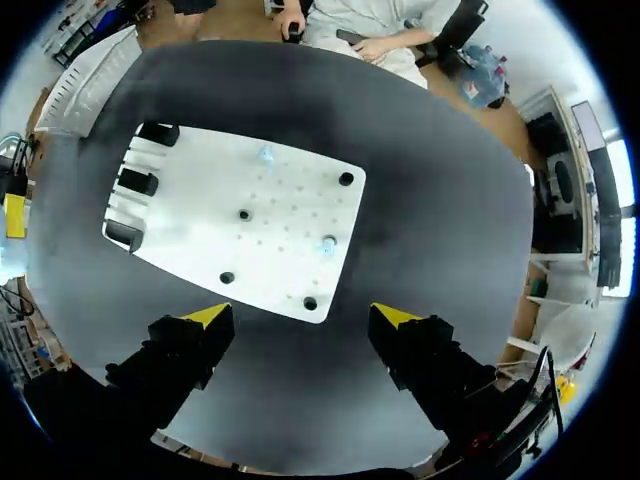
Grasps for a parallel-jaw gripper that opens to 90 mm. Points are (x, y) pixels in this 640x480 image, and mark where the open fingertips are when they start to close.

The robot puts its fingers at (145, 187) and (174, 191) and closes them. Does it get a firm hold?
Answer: Yes

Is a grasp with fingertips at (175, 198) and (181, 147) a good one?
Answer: No

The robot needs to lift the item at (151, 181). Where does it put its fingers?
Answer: [[156, 217], [164, 162]]

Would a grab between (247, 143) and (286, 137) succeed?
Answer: No

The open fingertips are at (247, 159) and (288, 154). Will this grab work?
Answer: Yes

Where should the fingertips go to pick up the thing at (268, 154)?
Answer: [[252, 158], [283, 156]]

